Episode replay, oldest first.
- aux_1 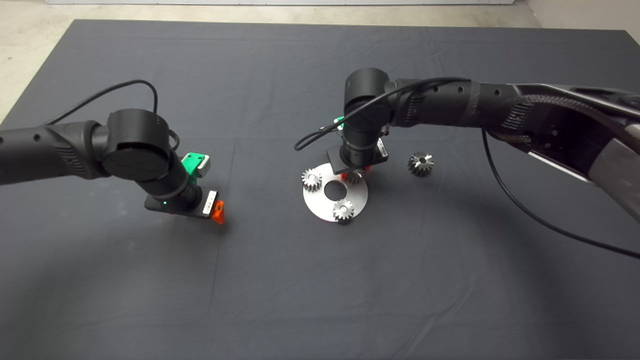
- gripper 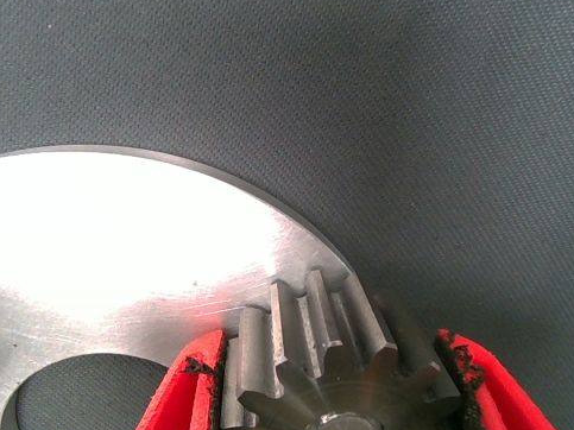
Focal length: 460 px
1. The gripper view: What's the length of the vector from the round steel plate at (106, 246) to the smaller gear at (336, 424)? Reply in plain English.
My estimate is 5.4 cm.
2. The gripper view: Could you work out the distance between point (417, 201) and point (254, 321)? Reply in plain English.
Around 4.0 cm.
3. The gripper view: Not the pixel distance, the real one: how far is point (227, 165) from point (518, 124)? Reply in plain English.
roughly 5.5 cm
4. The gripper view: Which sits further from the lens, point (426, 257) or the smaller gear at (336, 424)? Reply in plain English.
Point (426, 257) is further away.
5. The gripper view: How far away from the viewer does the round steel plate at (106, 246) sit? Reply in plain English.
Maybe 8.9 cm.
